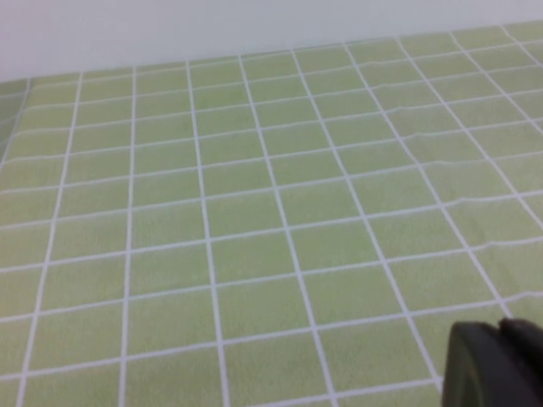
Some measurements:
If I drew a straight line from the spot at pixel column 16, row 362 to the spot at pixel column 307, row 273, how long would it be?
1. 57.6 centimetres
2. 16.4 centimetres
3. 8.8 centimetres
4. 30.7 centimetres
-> 2
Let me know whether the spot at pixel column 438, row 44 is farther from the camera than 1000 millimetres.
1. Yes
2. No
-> 2
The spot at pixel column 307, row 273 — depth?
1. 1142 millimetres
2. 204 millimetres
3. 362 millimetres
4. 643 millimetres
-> 3
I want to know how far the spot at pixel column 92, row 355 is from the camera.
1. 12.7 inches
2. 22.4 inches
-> 1
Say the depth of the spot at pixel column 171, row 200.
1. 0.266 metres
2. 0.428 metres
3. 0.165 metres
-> 2
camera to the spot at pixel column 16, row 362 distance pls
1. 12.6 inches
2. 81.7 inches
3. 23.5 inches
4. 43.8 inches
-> 1
